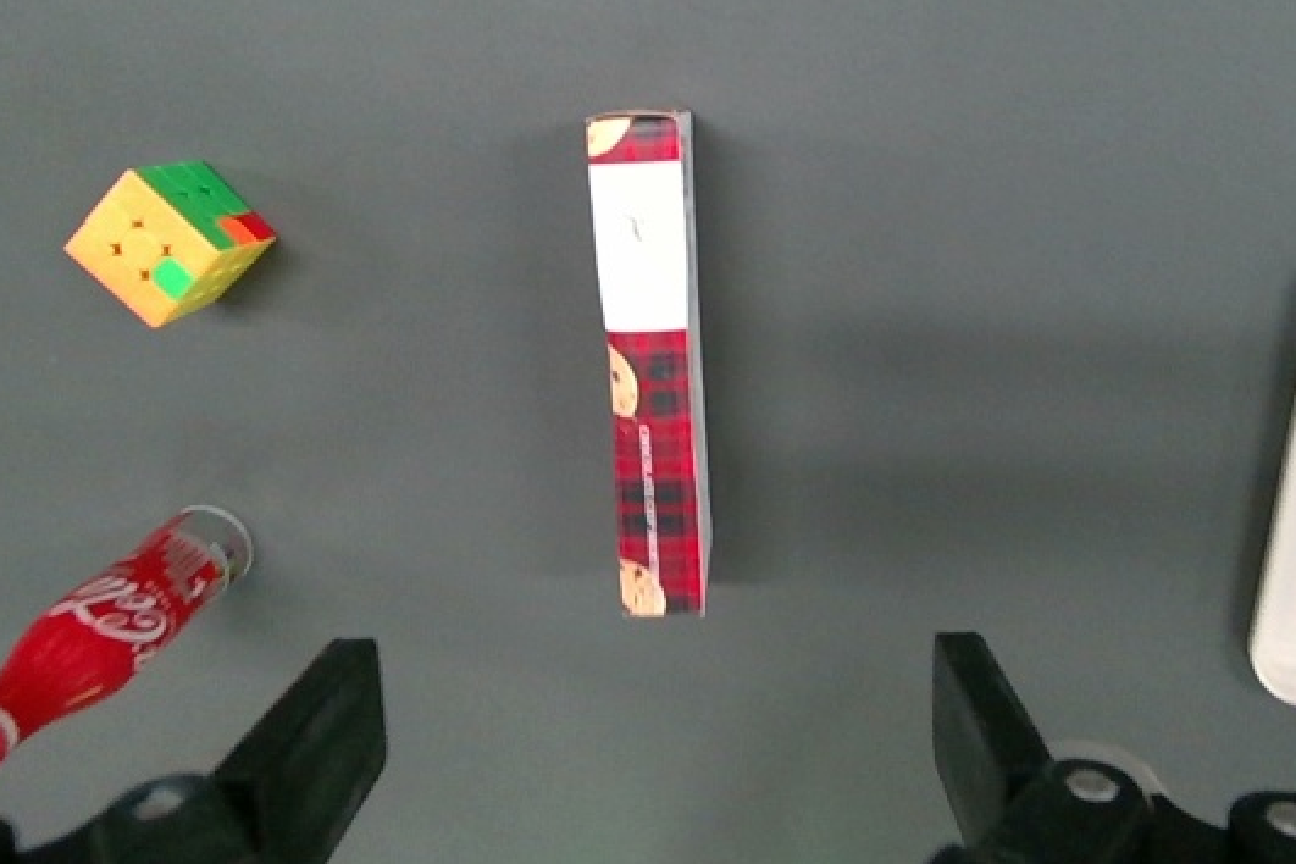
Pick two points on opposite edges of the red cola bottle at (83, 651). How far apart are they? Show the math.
True size ~ 5.0 cm
Edge pixels: (50, 609), (115, 692)
Size in pixels = sqrt((115 - 50)**2 + (692 - 609)**2) = 105 px
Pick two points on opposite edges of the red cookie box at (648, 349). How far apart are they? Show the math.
True size ~ 23.4 cm
Edge pixels: (637, 113), (661, 615)
Size in pixels = sqrt((661 - 637)**2 + (615 - 113)**2) = 503 px
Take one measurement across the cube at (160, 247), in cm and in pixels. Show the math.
True size ~ 7.6 cm
Edge pixels: (113, 294), (224, 184)
Size in pixels = sqrt((224 - 113)**2 + (294 - 184)**2) = 156 px
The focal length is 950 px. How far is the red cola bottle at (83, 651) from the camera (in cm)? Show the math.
Depth = focal length * true size / size in pixels = 950 * 5.0 / 105 = 45.2 cm
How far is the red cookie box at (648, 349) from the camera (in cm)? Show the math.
Depth = focal length * true size / size in pixels = 950 * 23.4 / 503 = 44.2 cm
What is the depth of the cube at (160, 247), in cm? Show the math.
Depth = focal length * true size / size in pixels = 950 * 7.6 / 156 = 46.3 cm
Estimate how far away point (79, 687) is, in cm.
44.1
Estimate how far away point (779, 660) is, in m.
0.559
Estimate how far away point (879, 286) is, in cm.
49.5
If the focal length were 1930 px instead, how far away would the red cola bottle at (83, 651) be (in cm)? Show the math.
Depth = focal length * true size / size in pixels = 1930 * 5.0 / 105 = 91.9 cm
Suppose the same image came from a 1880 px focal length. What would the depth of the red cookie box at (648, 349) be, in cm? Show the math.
Depth = focal length * true size / size in pixels = 1880 * 23.4 / 503 = 87.5 cm
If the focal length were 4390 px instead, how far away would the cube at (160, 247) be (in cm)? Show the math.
Depth = focal length * true size / size in pixels = 4390 * 7.6 / 156 = 213.9 cm
